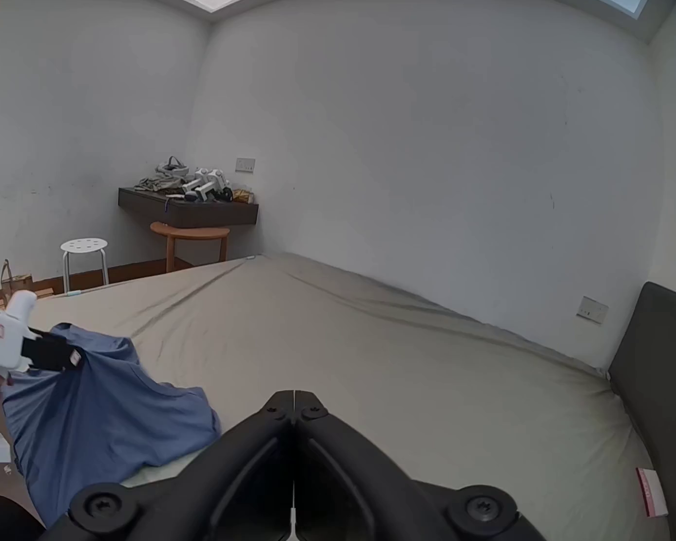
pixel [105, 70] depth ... 1.08 m
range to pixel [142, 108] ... 1.47 m
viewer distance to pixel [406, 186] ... 1.31 m
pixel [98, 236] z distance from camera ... 1.49 m
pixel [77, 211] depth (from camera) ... 1.29 m
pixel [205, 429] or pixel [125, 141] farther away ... pixel [125, 141]
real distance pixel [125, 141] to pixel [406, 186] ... 1.94 m
